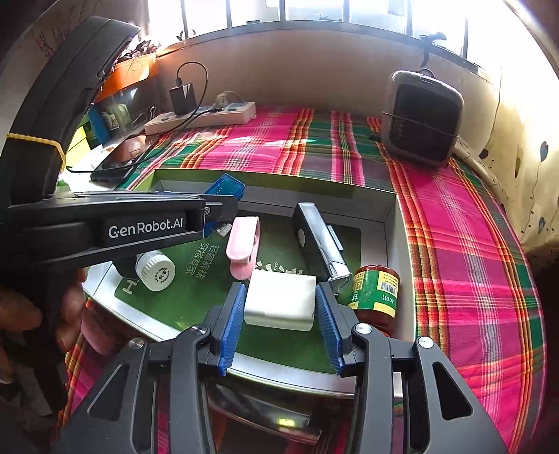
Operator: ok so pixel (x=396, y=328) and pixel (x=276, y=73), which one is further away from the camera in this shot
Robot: pixel (x=276, y=73)
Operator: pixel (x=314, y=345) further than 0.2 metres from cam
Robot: no
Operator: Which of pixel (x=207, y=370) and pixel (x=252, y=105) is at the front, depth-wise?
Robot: pixel (x=207, y=370)
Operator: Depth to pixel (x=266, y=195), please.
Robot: 0.188 metres
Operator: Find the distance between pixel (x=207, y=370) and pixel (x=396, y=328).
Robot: 0.102 metres
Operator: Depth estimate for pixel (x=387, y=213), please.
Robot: 0.169 metres
